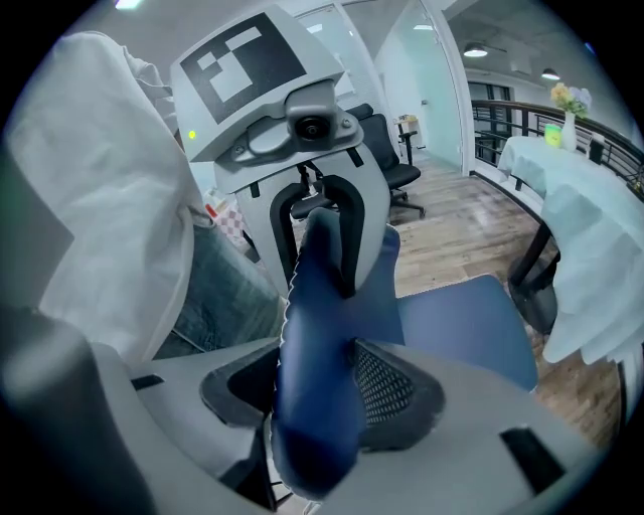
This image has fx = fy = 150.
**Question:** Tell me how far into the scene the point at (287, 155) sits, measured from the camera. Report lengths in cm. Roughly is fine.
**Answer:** 8

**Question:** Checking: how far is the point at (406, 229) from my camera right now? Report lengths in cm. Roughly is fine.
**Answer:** 121

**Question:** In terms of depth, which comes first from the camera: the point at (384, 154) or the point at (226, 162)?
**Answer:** point at (226, 162)

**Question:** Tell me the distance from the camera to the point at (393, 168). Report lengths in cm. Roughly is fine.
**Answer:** 118

